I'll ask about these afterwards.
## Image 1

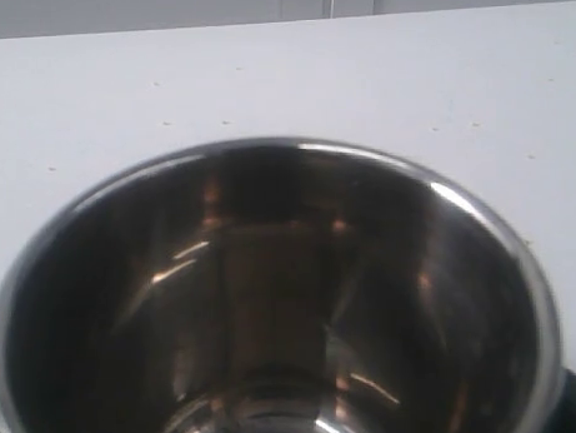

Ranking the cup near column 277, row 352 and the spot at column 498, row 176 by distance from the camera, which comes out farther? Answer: spot at column 498, row 176
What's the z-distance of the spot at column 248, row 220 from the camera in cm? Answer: 11
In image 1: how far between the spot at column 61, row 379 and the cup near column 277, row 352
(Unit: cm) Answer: 5
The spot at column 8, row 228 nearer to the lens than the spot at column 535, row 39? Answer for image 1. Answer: yep
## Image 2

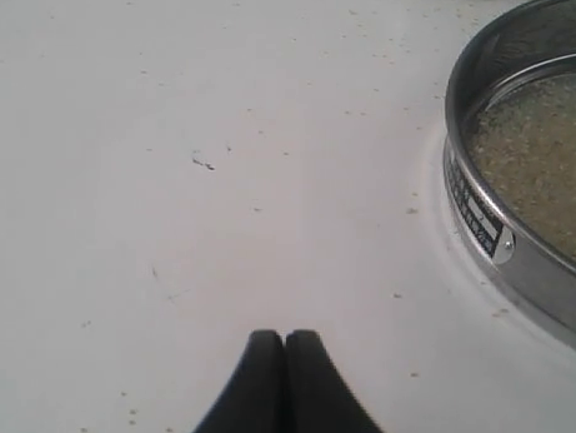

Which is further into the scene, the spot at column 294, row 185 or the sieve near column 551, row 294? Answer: spot at column 294, row 185
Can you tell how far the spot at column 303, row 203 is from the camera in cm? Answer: 29
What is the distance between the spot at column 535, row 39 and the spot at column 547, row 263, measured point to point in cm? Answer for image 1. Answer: 17
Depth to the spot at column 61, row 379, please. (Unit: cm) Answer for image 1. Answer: 9
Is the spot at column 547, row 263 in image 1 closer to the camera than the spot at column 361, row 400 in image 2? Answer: yep
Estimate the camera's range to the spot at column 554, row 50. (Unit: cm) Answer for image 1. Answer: 31
